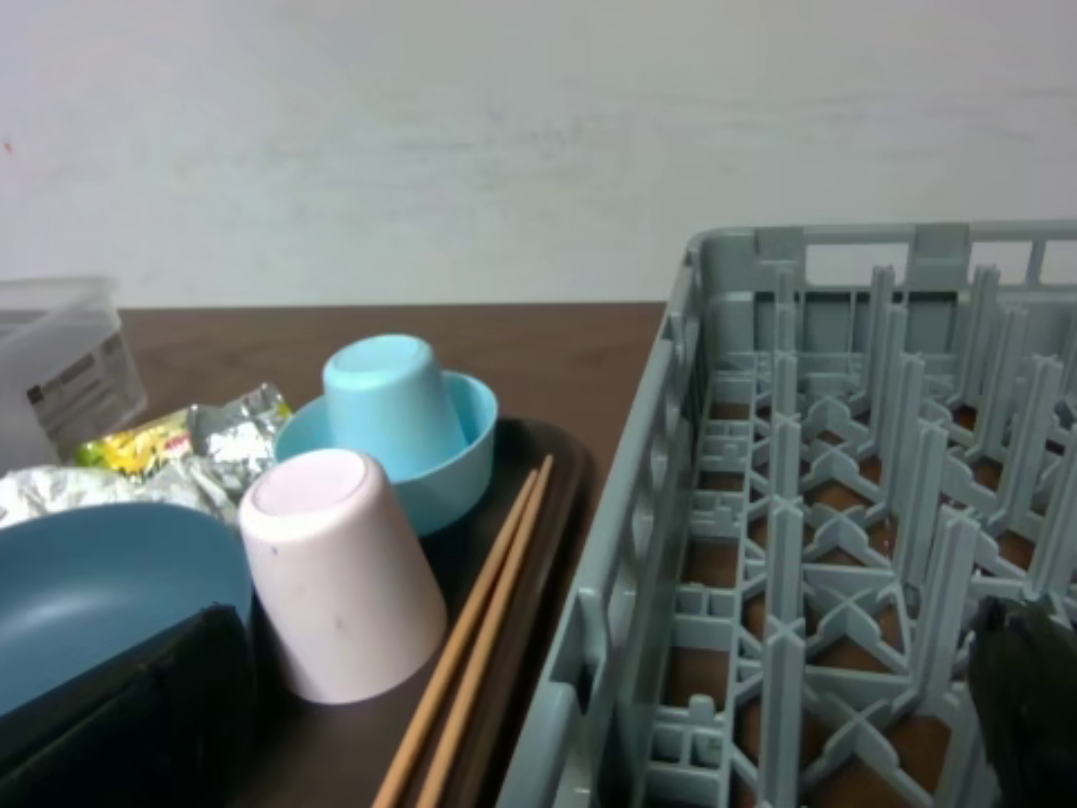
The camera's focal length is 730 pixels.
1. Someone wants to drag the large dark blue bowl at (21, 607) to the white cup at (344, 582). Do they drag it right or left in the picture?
Right
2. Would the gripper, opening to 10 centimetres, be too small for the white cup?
Nope
